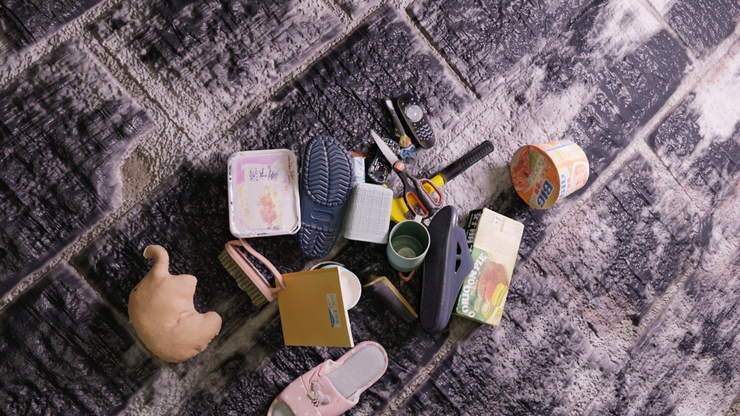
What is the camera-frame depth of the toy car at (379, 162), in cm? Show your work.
Opposite edges: (389, 138), (374, 183)
Real span across the line of sight ~ 10.5 cm
Apparent span = sqrt((389 - 374)**2 + (183 - 138)**2) = 47 px
Focal length ~ 530 px
Depth = focal length * real span / apparent span = 530 * 10.5 / 47 = 118.4 cm
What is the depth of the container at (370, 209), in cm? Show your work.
Opposite edges: (371, 183), (363, 241)
Real span across the line of sight ~ 12.0 cm
Apparent span = sqrt((371 - 363)**2 + (241 - 183)**2) = 59 px
Depth = focal length * real span / apparent span = 530 * 12.0 / 59 = 107.8 cm
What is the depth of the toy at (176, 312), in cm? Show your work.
Opposite edges: (144, 248), (207, 347)
Real span across the line of sight ~ 21.9 cm
Apparent span = sqrt((207 - 144)**2 + (347 - 248)**2) = 117 px
Depth = focal length * real span / apparent span = 530 * 21.9 / 117 = 99.2 cm
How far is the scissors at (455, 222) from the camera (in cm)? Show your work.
Opposite edges: (456, 208), (398, 273)
Real span across the line of sight ~ 19.3 cm
Apparent span = sqrt((456 - 398)**2 + (273 - 208)**2) = 87 px
Depth = focal length * real span / apparent span = 530 * 19.3 / 87 = 117.6 cm
